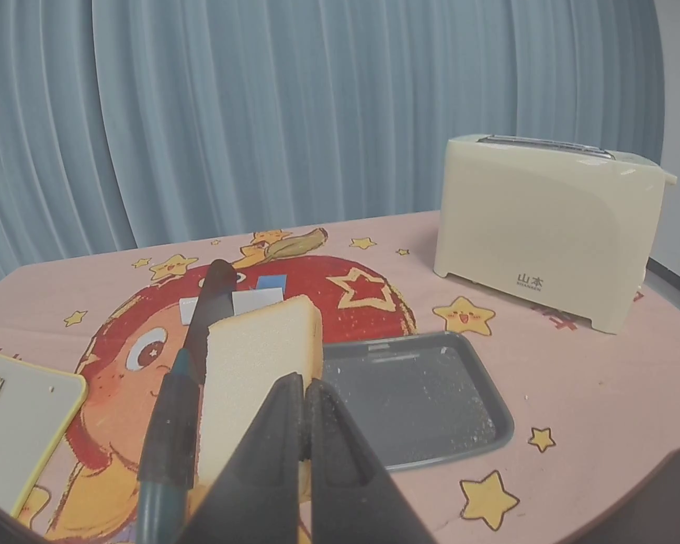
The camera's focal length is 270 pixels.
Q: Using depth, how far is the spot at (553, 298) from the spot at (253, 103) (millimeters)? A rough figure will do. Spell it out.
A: Nine hundred thirty-one millimetres.
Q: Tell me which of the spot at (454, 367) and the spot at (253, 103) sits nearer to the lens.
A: The spot at (454, 367).
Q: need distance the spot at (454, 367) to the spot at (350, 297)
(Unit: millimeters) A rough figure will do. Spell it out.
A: One hundred thirty-six millimetres.
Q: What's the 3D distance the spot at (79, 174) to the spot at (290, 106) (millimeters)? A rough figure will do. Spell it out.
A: Eight hundred seventy millimetres.
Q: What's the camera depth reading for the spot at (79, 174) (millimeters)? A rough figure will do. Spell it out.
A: Seven hundred thirty-four millimetres.
